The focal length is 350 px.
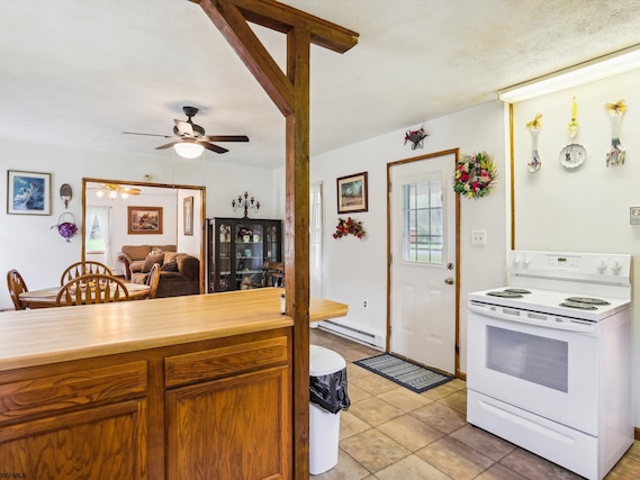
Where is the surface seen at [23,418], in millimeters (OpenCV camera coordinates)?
(-951, 572, 1106)

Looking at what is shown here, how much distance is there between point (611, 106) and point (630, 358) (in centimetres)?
160

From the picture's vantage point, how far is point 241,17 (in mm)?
1551

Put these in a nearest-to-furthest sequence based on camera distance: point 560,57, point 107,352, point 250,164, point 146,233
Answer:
point 107,352 < point 560,57 < point 250,164 < point 146,233

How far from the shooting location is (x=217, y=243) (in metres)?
5.09

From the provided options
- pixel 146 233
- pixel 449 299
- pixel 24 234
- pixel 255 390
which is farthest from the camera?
pixel 146 233

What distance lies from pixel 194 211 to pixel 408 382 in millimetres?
5884

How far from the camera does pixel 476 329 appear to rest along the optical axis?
2.37 metres

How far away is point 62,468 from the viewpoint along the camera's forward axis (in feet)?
3.87

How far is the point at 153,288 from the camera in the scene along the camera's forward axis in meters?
3.21

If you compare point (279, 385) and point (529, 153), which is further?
point (529, 153)

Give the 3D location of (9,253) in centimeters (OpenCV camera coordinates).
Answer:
(-368, 16, 409)

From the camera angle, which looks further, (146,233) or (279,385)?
(146,233)

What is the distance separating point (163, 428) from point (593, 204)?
282 centimetres

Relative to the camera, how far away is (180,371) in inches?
54.0

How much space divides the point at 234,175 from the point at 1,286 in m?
3.19

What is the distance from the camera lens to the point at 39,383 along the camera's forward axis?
1125 mm

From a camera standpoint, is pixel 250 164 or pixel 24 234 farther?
pixel 250 164

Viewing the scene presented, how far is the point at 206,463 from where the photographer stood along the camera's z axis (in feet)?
4.73

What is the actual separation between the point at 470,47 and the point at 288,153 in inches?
51.7

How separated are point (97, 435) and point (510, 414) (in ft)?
7.28

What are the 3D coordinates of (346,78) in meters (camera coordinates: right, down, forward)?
(0.19, -1.14, 2.49)

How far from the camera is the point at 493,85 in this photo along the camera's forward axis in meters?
2.64
